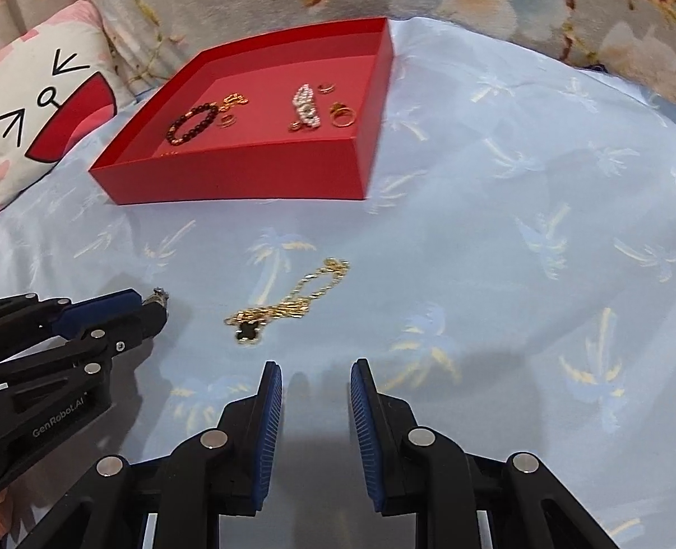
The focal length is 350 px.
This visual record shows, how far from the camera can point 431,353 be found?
5.66 inches

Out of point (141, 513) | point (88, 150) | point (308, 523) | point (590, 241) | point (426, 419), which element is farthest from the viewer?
point (88, 150)

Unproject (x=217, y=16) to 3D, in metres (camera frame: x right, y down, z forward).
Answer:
(-0.168, -0.382, 0.382)

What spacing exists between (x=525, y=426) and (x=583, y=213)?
0.141 metres

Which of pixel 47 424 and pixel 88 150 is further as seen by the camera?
pixel 88 150

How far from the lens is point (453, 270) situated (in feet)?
0.559

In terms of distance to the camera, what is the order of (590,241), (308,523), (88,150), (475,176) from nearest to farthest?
1. (308,523)
2. (590,241)
3. (475,176)
4. (88,150)

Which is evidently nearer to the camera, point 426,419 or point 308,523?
point 308,523

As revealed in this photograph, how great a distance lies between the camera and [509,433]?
0.114 m

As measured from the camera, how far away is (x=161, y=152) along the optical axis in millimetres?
313

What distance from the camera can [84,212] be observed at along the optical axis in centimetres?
28.6

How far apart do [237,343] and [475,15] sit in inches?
15.86

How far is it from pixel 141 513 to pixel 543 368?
0.500ft

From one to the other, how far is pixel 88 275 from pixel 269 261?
15.3 cm

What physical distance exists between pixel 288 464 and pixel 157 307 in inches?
4.22

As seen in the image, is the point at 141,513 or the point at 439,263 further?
the point at 439,263

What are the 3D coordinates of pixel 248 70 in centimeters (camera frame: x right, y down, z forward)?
(-11.1, -26.4, 38.0)

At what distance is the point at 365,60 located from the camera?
33.3 centimetres

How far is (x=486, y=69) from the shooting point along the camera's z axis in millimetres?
267

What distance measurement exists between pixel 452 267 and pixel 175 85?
36.4cm

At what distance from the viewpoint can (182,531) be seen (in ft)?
0.148

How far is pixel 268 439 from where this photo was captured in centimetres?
8.6

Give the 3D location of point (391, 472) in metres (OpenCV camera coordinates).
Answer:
(0.013, 0.045, 0.070)
